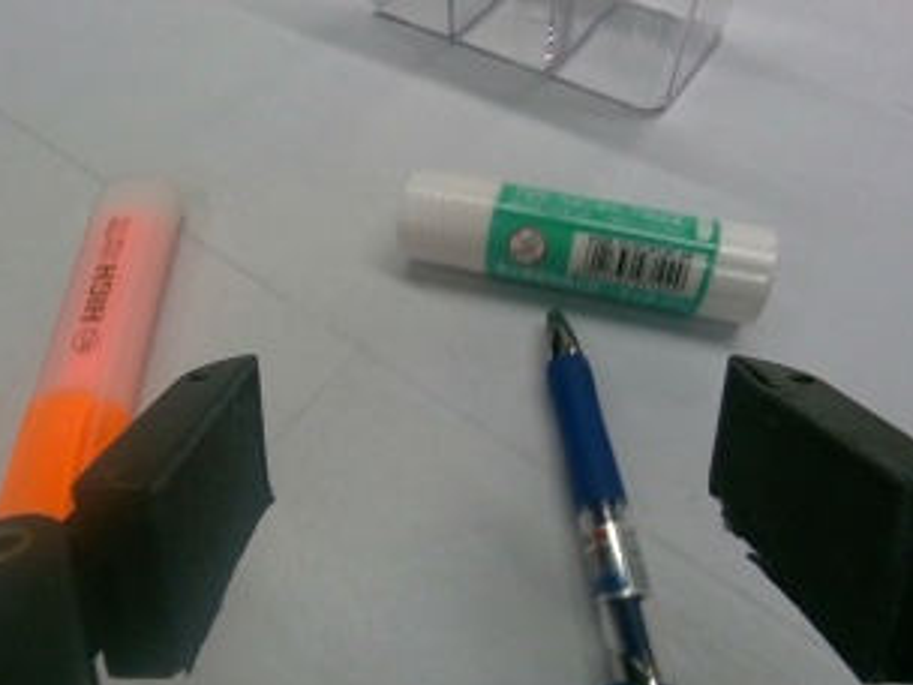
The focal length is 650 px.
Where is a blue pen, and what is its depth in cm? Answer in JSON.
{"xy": [596, 488], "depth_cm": 14.5}
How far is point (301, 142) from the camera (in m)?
0.224
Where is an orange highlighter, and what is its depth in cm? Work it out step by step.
Pixel: (94, 365)
Edges: (52, 341), (143, 371)
Size in pixels = √((143 − 52)² + (371 − 341)²) = 96 px
Physical size ≈ 2.5 cm
Distance from the camera = focal length × physical size / size in pixels = 650 × 2.5 / 96 = 16.9 cm
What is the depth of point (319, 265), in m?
0.196
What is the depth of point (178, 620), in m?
0.069
